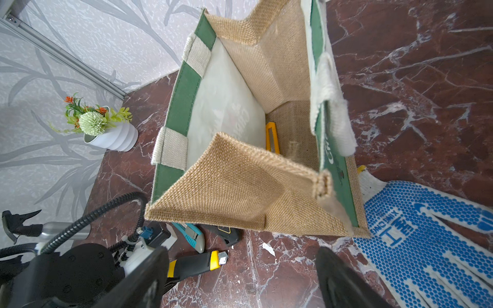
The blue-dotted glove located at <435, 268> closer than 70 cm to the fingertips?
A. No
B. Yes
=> B
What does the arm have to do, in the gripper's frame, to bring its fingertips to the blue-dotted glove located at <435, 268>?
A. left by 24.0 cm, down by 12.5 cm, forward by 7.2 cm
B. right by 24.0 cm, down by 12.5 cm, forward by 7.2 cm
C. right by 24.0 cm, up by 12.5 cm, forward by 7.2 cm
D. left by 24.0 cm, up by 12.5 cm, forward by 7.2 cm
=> B
